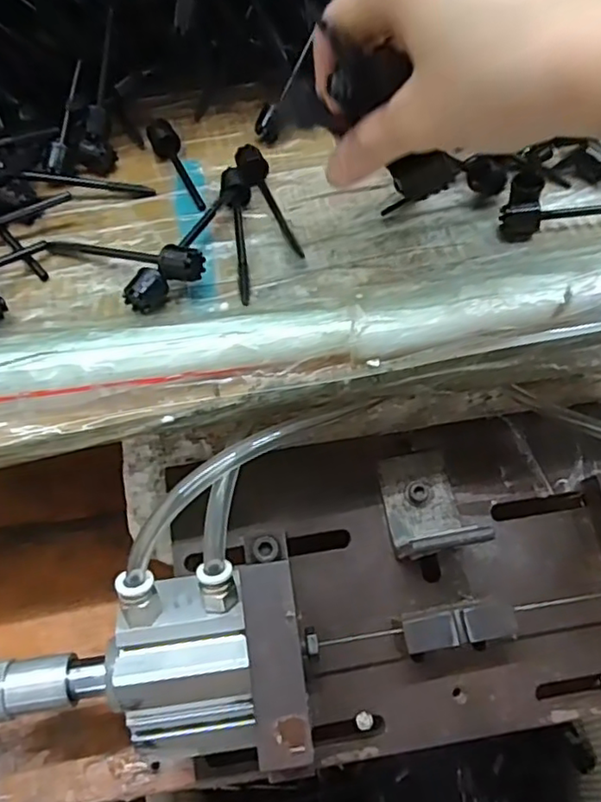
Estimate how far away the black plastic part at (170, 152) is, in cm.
32.4
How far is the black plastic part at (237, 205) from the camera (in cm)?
29.1
